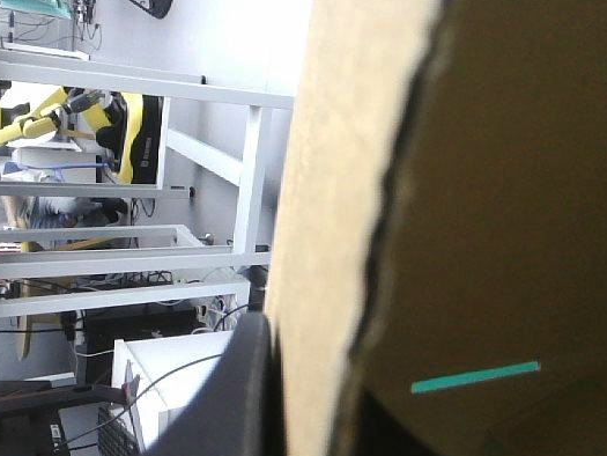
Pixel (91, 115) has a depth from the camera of 340cm.
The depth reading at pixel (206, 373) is 168cm.
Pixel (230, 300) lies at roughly 227cm from the camera.
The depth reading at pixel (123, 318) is 214cm.
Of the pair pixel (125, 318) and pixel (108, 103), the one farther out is pixel (108, 103).
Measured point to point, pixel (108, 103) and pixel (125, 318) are 177cm apart.
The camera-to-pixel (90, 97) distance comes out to 333cm.
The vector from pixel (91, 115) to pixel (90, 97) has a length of 12cm.
